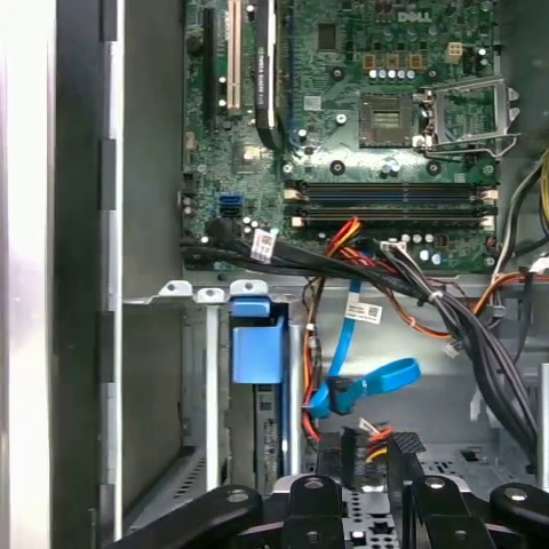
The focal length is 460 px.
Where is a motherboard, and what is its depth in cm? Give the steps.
Position in the image: (333, 111)
Endpoints: (185, 130), (508, 136)
Span in the image = √((508 − 185)² + (136 − 130)²) = 323 px
Actual span ≈ 24.5 cm
Depth = focal length × actual span ÷ span in the image = 460 × 24.5 ÷ 323 = 34.9 cm
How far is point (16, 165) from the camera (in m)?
0.19
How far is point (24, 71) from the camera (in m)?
0.19
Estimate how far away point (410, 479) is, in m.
0.12
